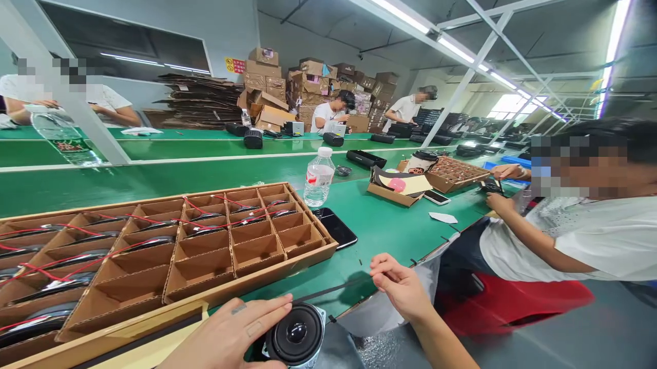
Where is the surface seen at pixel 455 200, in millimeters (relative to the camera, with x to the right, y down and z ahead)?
(521, 84, 653)

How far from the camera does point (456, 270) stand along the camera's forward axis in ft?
2.329

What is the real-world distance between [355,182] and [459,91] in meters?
1.429

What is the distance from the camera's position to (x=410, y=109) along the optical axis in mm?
2100

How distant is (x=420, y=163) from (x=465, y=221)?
304mm

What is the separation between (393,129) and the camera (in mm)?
1933

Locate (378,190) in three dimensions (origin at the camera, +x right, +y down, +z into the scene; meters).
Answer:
(0.176, 0.025, 0.553)

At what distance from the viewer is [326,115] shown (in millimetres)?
1790

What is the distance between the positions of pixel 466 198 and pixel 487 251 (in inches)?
10.91

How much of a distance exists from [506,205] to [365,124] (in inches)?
175.78

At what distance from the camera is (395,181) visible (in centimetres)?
58.7

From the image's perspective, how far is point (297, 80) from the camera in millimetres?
3168

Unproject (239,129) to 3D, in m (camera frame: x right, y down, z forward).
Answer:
(-0.608, -0.502, 1.100)

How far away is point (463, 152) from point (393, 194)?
1.527 m

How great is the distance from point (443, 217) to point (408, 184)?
0.573 ft

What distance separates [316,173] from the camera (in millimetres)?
384

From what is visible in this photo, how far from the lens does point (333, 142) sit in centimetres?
114.1

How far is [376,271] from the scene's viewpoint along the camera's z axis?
0.236m
